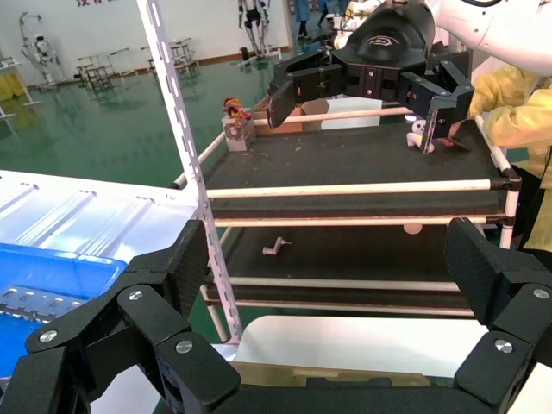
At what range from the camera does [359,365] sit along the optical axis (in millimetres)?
687

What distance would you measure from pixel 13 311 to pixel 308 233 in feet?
4.262

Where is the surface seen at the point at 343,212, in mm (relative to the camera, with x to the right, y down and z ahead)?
(208, 17, 1136)

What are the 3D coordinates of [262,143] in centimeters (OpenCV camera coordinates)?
(-5.7, -28.5, 170.2)

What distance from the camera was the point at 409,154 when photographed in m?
1.355

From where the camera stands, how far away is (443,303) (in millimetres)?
1288

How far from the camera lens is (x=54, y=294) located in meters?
0.487

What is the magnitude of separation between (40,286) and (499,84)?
142.4 cm

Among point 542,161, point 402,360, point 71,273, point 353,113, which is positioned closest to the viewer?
point 71,273

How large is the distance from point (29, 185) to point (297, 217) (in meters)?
0.706

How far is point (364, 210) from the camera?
1.112 m

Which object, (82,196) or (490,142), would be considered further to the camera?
(490,142)

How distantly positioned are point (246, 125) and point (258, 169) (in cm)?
30.9

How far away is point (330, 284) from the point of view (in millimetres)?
1382

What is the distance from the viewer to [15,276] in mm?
496

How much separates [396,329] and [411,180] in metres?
0.579

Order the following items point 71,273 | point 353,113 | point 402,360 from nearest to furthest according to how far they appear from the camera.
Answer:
1. point 71,273
2. point 402,360
3. point 353,113

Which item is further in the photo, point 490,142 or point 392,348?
point 490,142

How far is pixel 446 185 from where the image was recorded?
40.27 inches

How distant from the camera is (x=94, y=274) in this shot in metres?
0.467

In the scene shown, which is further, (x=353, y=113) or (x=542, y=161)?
(x=353, y=113)

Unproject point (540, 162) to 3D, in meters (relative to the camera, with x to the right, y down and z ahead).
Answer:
(0.790, -0.133, 1.061)

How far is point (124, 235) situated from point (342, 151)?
1.043 m
